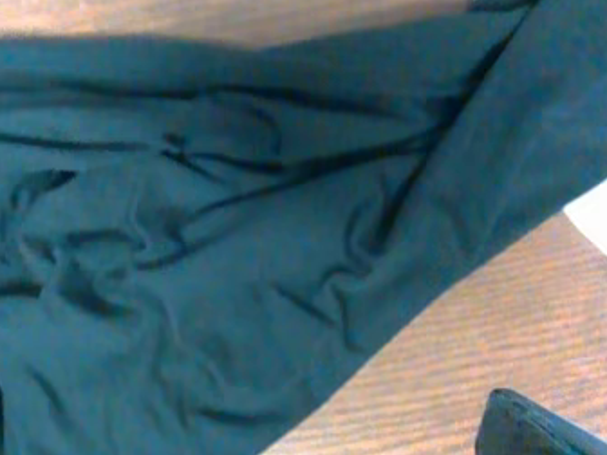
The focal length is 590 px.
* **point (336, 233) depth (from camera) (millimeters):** 330
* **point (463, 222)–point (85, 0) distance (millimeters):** 247
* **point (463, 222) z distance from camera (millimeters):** 329
